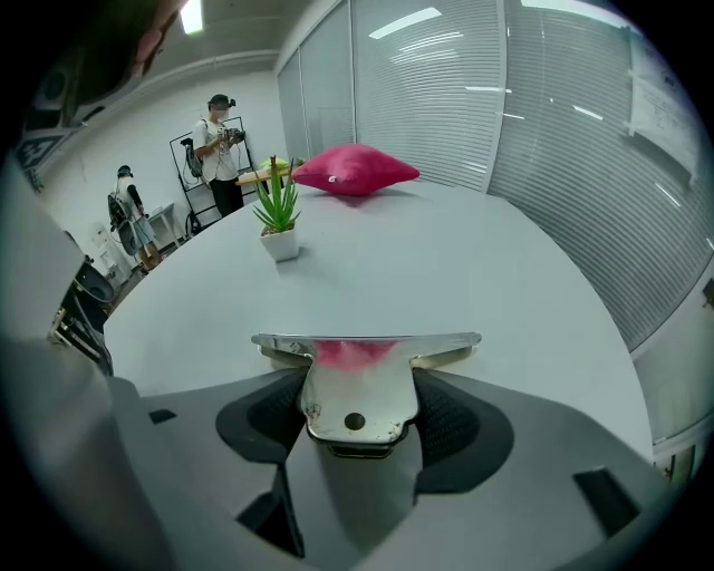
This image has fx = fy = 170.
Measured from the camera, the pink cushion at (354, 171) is 14.0 inches away.
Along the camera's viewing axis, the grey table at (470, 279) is 7.8 inches out.
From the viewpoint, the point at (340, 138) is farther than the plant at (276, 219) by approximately 43.8 inches.
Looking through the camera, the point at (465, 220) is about 13.6 inches away.
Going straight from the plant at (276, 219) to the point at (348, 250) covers 4.5 inches.
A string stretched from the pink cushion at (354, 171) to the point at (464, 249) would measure 11.9 inches.
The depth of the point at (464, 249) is 10.0 inches.
